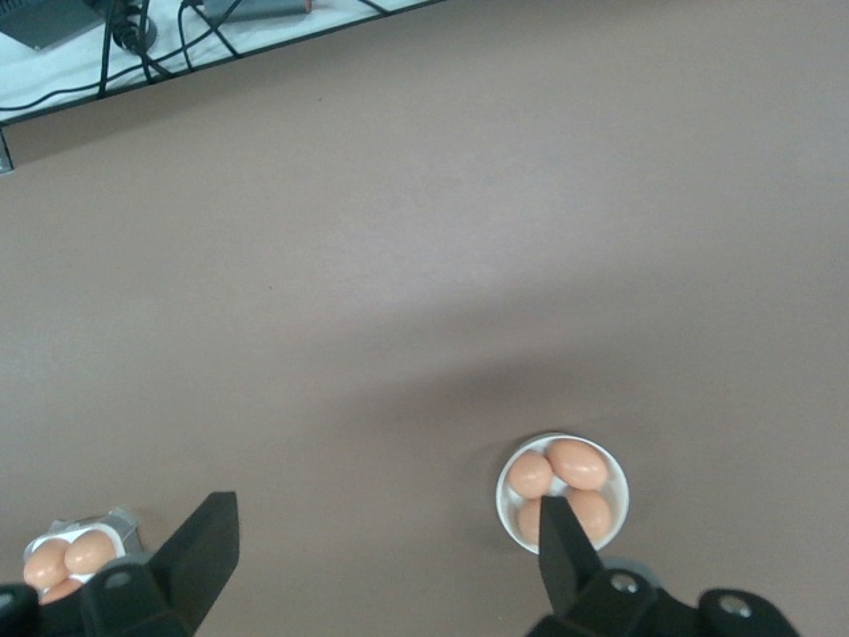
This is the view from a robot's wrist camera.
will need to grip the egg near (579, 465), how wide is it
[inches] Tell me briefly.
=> My estimate is 2 in.
